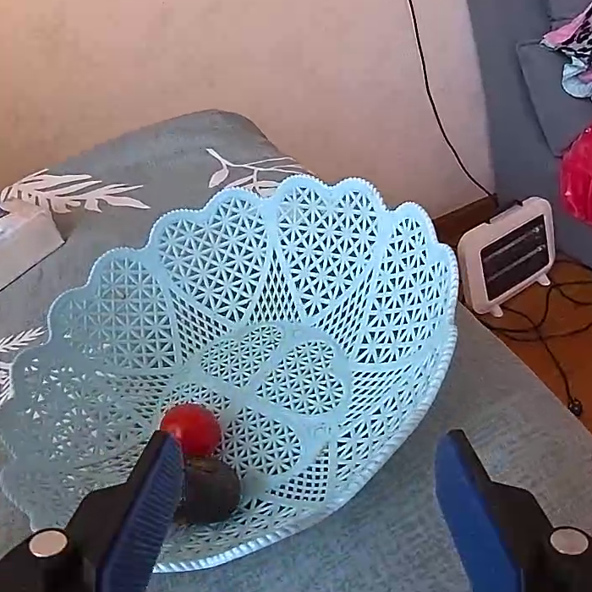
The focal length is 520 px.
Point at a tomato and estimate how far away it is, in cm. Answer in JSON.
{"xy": [189, 422], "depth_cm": 21.7}
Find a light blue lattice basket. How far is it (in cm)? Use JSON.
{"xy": [298, 311], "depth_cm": 28.0}
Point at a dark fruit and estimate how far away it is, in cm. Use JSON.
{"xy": [208, 479], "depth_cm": 18.7}
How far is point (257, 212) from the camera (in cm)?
29.0
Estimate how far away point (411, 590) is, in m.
0.152
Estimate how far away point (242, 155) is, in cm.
50.9
